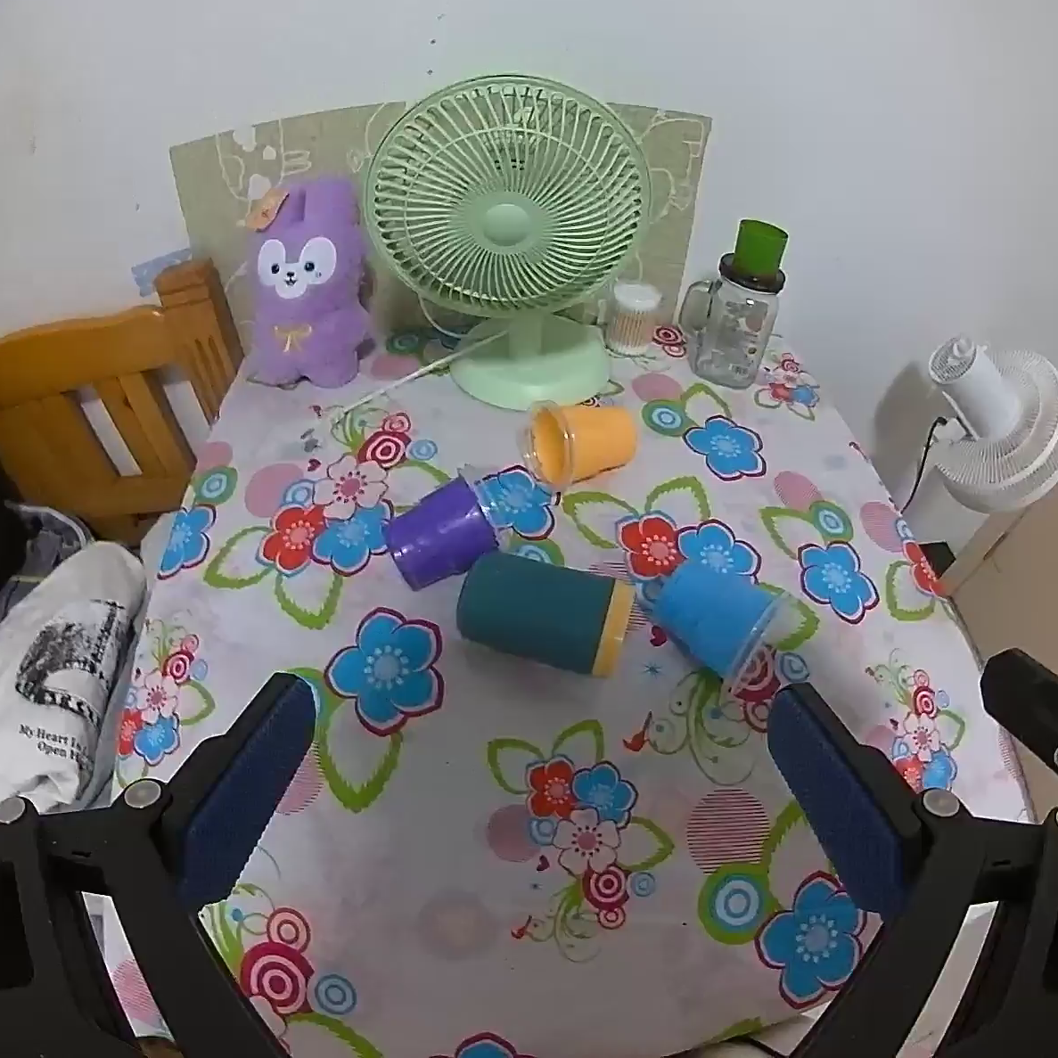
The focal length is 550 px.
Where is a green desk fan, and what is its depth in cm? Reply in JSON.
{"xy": [510, 191], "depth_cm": 33.8}
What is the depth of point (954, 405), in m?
0.636
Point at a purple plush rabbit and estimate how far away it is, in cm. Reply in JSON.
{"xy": [307, 250], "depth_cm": 47.7}
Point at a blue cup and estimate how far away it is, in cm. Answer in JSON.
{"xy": [717, 617], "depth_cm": 33.9}
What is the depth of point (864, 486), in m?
0.505
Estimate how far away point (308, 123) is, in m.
0.425
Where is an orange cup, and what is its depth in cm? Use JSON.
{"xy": [569, 444], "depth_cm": 43.6}
